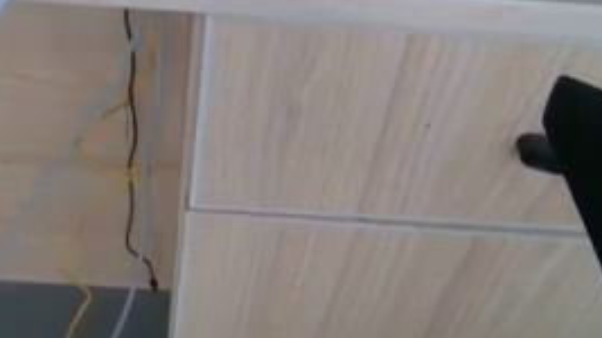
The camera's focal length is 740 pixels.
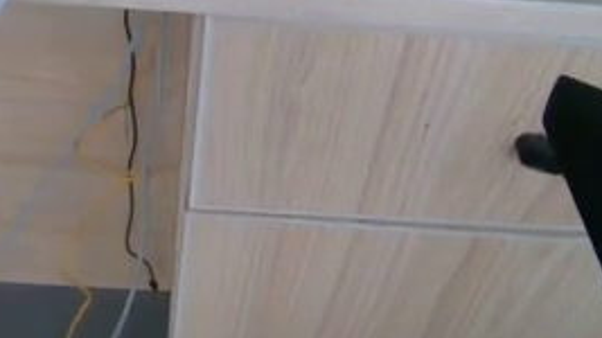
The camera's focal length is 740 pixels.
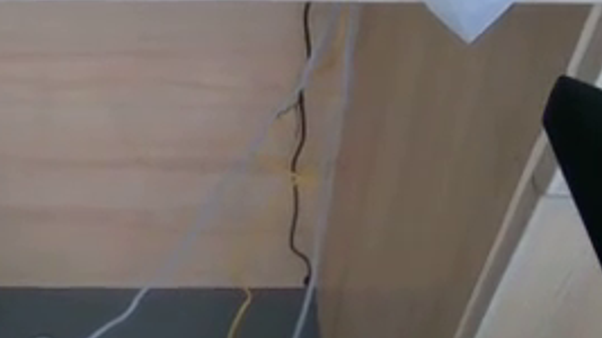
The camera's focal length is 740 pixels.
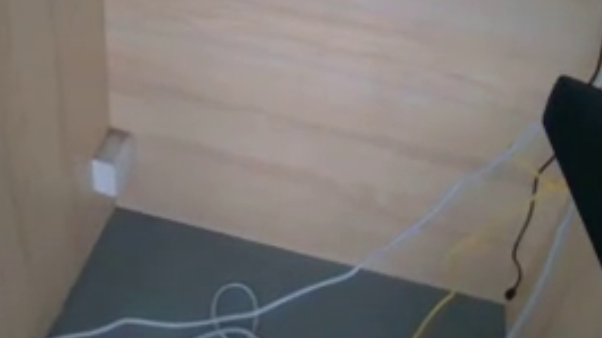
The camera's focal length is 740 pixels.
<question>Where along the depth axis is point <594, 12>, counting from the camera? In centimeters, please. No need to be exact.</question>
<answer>94 cm</answer>
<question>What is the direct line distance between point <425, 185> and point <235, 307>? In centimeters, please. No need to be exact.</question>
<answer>38 cm</answer>
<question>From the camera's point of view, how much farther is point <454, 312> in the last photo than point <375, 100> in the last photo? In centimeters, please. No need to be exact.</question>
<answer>22 cm</answer>
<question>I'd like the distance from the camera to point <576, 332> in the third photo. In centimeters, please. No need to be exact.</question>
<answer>55 cm</answer>
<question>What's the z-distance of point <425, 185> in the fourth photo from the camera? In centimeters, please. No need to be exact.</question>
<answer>120 cm</answer>
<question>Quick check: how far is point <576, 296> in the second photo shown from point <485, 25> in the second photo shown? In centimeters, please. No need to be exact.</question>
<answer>24 cm</answer>
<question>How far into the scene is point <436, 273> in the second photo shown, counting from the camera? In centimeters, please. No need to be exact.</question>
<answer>47 cm</answer>
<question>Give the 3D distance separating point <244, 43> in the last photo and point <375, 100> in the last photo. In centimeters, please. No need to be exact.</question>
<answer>21 cm</answer>
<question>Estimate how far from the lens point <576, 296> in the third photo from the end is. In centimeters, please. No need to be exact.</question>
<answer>50 cm</answer>
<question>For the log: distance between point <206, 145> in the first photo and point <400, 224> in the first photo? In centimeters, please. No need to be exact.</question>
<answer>12 cm</answer>
